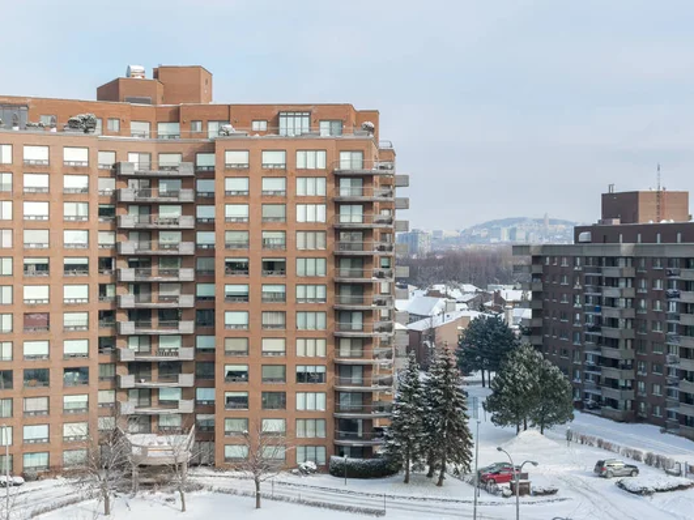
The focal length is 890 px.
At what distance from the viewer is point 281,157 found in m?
72.9

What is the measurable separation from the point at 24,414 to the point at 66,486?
6859mm

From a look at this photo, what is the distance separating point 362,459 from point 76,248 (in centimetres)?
2887

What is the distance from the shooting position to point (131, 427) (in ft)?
242

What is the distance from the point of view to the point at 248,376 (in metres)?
73.4

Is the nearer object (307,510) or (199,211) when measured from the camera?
(307,510)

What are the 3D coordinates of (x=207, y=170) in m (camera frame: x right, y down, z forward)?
(-11.70, -7.49, 74.80)

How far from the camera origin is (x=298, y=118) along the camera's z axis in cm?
7679

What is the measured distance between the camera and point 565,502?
6616 centimetres

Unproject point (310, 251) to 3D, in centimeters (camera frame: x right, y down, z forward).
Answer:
(-300, -70, 7316)

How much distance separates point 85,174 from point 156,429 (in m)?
22.0

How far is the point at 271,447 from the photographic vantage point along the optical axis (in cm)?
7269

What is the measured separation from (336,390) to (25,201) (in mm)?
29074

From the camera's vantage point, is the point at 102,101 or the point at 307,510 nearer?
the point at 307,510

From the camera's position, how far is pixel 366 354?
73925 mm

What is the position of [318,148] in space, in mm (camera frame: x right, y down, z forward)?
(-2343, -9108, 72776)

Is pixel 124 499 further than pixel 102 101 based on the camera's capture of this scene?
No

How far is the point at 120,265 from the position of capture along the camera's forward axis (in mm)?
73618

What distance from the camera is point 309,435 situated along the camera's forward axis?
73.6 metres

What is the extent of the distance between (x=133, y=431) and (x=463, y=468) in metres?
27.3

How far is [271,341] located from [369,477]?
13562 mm
